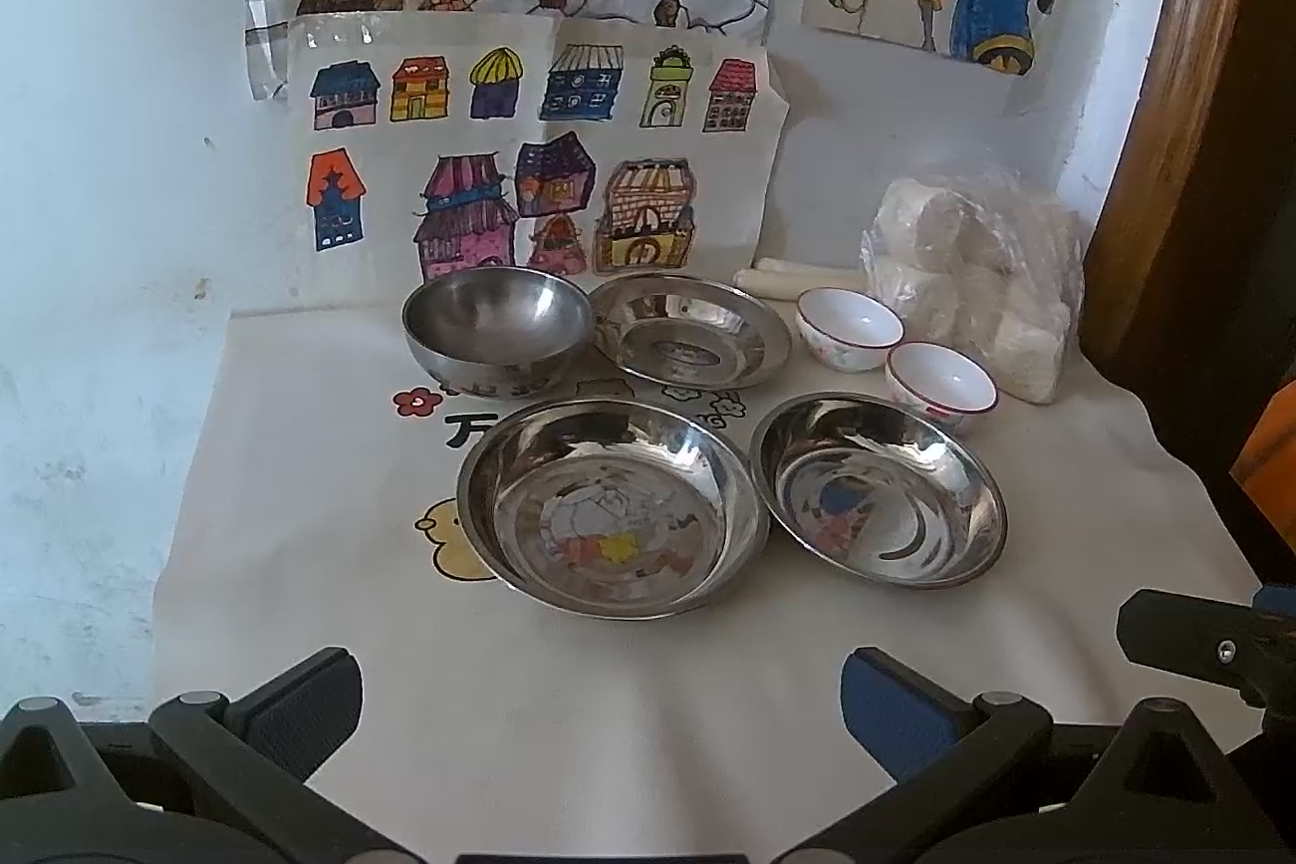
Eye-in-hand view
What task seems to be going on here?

Sorting or stacking dishes

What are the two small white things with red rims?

Small bowls

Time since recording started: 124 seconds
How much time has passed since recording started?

124 seconds have passed since recording started.

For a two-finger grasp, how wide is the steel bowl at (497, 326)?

5.0 inches

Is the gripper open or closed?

The gripper is open, with its two jaws spread wide apart.

